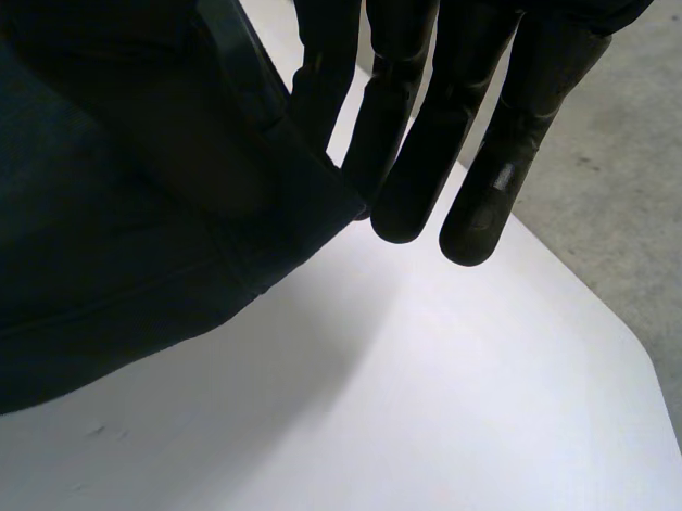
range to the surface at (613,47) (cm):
48
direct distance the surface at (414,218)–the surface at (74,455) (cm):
12
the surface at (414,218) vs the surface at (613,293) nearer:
surface at (414,218)
